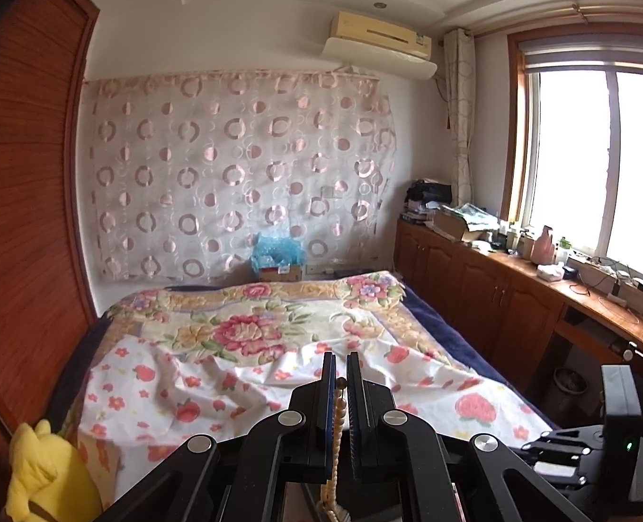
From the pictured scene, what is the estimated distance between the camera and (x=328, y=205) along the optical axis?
2.143m

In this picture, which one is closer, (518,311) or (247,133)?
(518,311)

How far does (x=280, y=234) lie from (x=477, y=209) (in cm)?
142.9

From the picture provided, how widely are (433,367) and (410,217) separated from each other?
1.695 meters

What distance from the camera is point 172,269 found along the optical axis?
76.26 inches

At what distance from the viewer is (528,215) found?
1696 millimetres

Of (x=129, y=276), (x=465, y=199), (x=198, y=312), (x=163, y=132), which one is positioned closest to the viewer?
(x=198, y=312)

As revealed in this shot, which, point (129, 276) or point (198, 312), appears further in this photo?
point (129, 276)

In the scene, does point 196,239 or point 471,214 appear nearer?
point 471,214

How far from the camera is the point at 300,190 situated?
2074 millimetres

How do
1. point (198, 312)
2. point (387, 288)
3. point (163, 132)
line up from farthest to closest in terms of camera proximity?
point (163, 132) → point (387, 288) → point (198, 312)

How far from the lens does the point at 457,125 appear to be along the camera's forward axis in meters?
1.867

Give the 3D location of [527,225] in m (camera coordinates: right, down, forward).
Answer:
(1.472, -0.296, 1.711)

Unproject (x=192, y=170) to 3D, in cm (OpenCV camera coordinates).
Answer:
(-87.9, -62.7, 177.7)

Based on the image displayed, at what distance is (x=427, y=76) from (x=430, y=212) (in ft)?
3.862

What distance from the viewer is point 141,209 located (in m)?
1.734

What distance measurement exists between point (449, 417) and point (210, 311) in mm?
1088

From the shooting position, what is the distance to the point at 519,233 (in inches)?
61.61

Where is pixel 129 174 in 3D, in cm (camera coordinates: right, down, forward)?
(-132.1, -62.6, 163.1)

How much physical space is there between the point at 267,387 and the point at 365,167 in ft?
5.806

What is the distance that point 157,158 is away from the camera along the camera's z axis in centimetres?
166.8

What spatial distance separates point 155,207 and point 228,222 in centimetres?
54.9

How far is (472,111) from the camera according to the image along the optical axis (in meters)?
1.823
